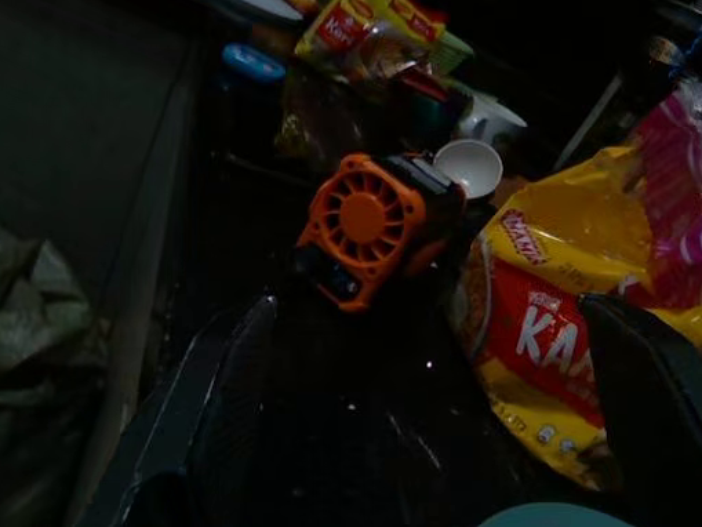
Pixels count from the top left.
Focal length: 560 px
From the camera's point of view, which is nearer: the spot at 202,295 or the spot at 242,362?

Closer: the spot at 242,362

What depth would a depth sensor at the camera report for the spot at 575,229? Report lengths in centimeters.

About 31.4cm from the camera.

I'm wondering how far the spot at 575,229 is from the spot at 457,478. Report lengths in centimeters.

~15.3cm

Can you tell if the spot at 457,484 is closer to the camera than the spot at 58,224?

yes

